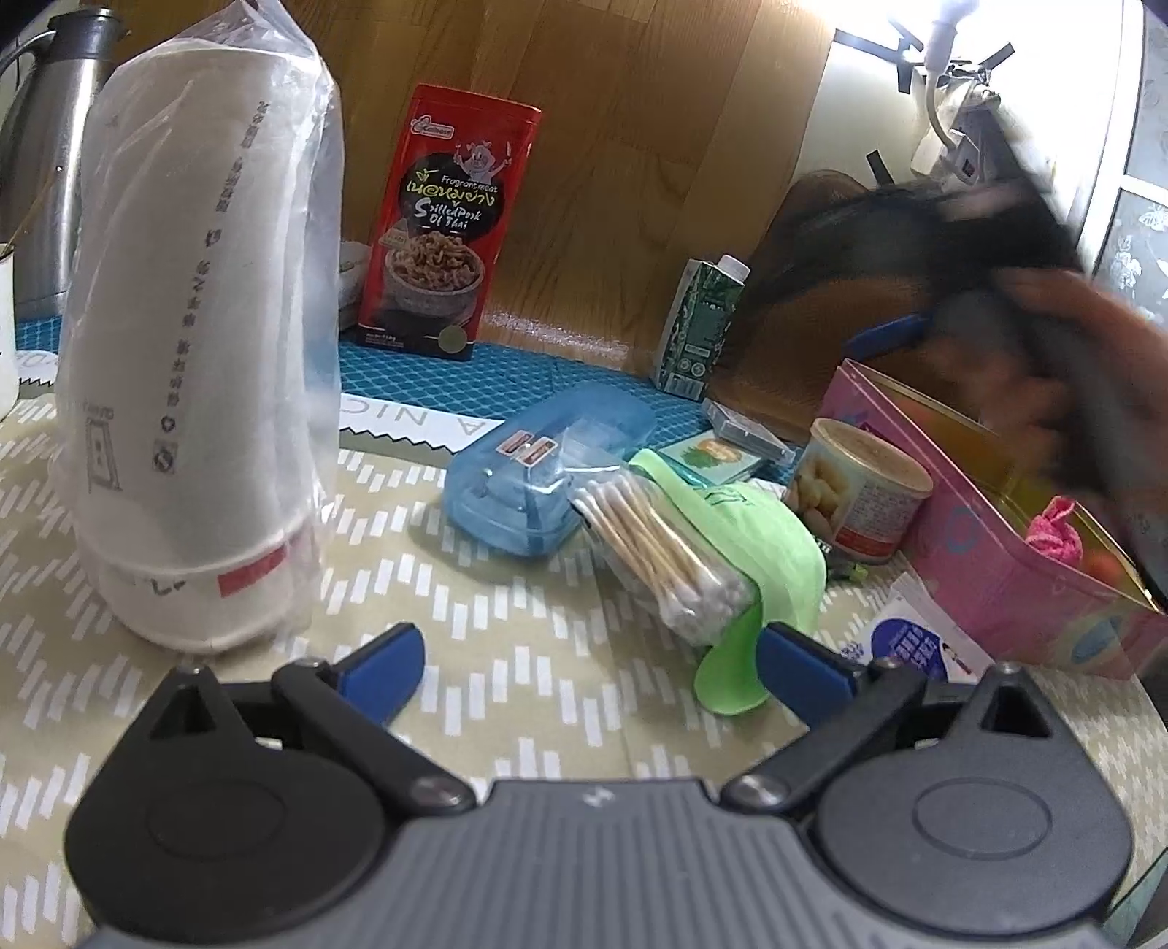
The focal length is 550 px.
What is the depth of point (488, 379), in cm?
34.4
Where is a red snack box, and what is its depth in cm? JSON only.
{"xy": [447, 219], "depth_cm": 30.9}
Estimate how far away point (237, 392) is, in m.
0.101
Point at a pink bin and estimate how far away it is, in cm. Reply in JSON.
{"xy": [984, 539], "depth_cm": 24.2}
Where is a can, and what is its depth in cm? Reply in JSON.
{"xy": [861, 490], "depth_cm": 27.2}
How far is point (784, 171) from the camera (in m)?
0.417
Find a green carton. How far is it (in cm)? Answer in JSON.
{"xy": [702, 327], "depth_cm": 43.4}
